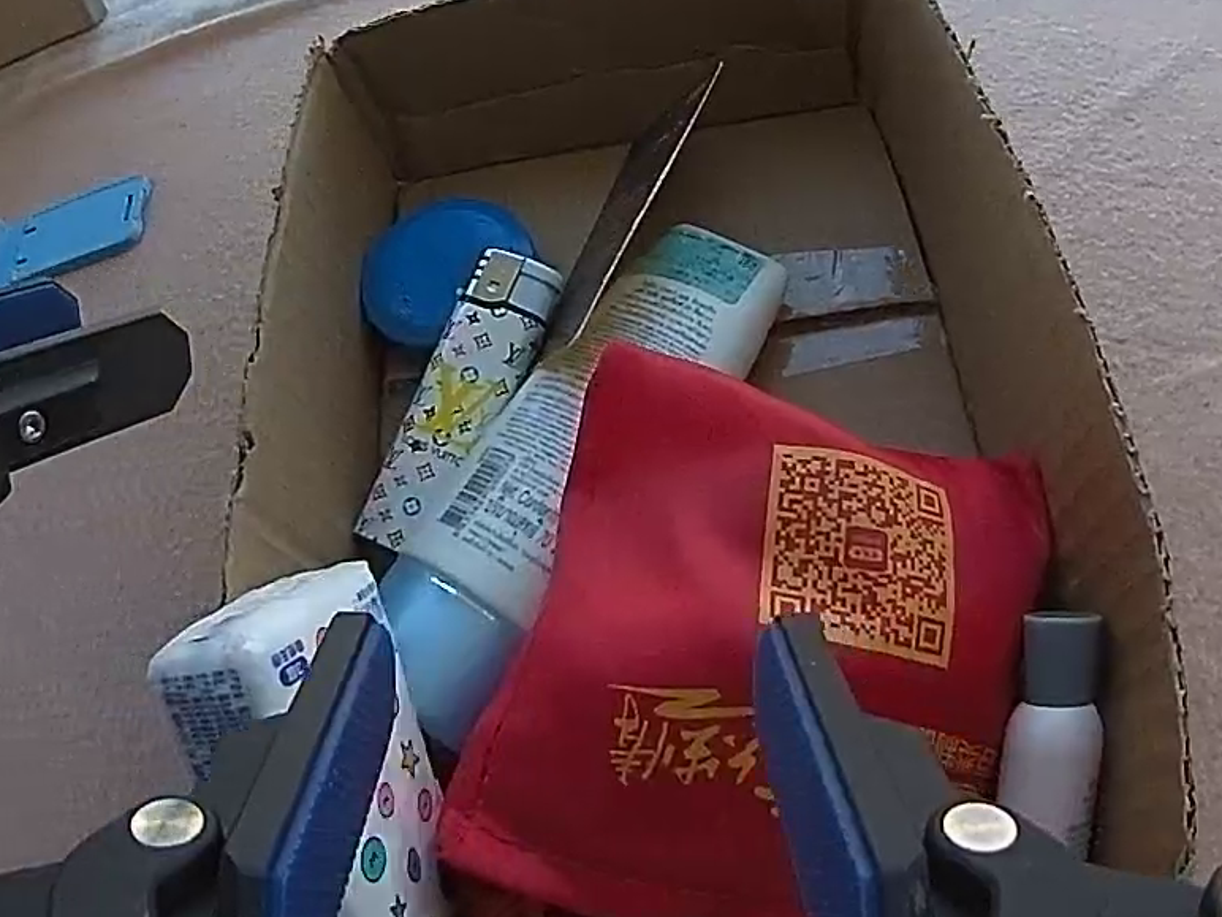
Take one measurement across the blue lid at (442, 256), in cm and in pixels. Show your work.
Real size ≈ 5.0 cm
Edges: (371, 326), (498, 203)
Size in pixels = √((498 − 371)² + (326 − 203)²) = 177 px
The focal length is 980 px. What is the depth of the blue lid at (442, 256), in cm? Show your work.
Distance = focal length × real size / size in pixels = 980 × 5.0 / 177 = 27.7 cm
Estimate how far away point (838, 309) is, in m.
0.250
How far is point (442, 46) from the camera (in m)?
0.273
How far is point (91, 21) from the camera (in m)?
0.439
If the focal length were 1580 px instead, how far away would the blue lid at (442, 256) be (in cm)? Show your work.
Distance = focal length × real size / size in pixels = 1580 × 5.0 / 177 = 44.6 cm
